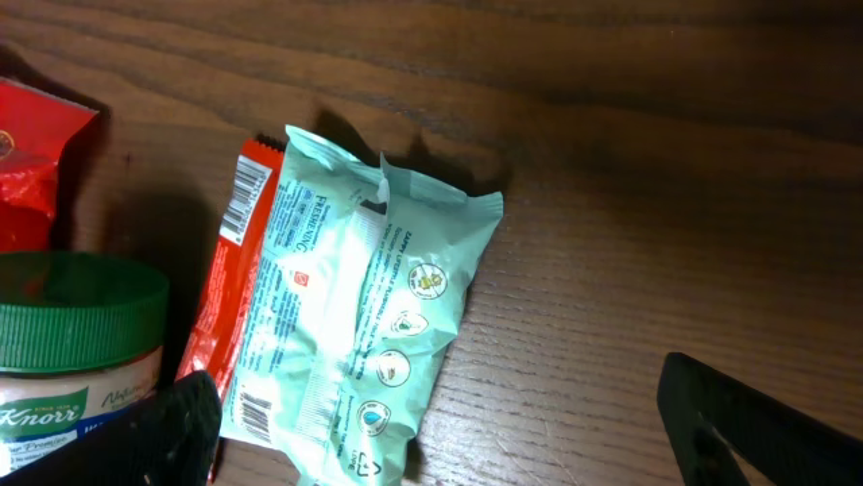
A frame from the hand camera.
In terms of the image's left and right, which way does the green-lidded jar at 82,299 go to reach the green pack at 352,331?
right
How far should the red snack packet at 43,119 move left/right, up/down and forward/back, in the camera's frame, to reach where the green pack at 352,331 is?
140 mm right; 83 mm down; 37 mm back
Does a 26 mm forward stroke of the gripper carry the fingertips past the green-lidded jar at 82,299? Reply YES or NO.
NO
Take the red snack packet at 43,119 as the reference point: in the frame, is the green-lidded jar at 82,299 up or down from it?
down
